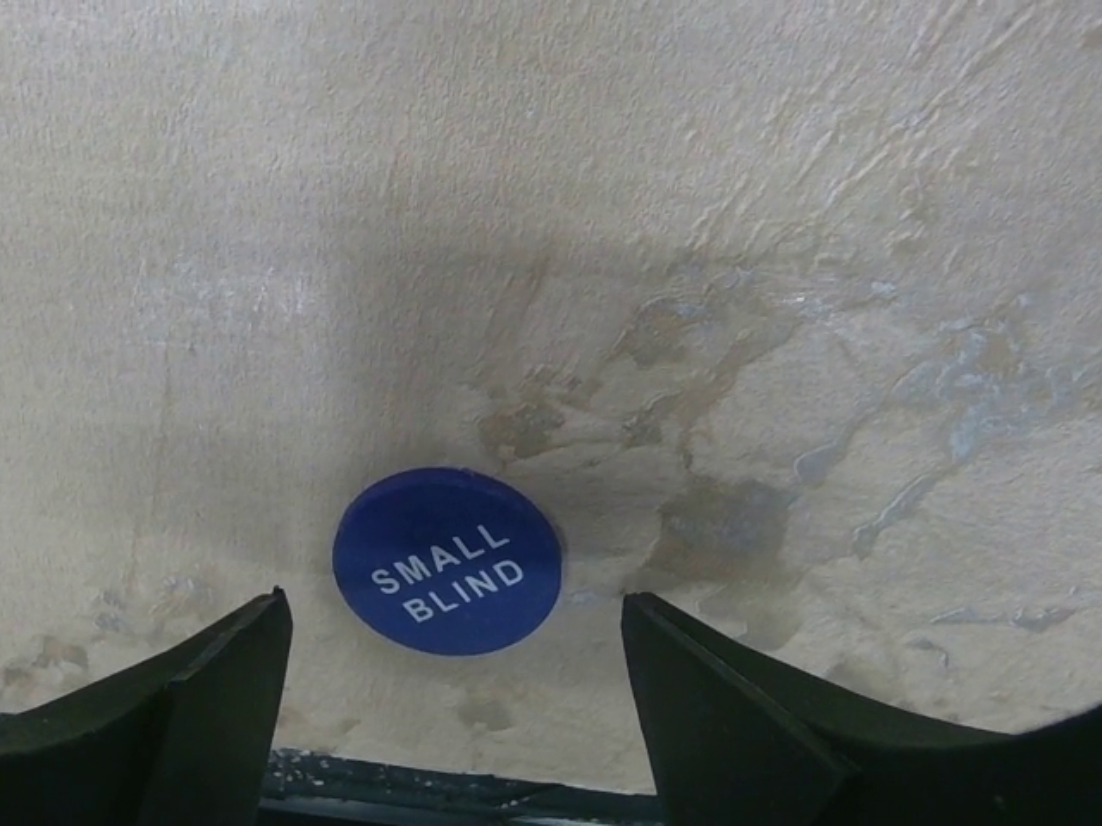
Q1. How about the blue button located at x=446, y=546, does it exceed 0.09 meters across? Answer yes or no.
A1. no

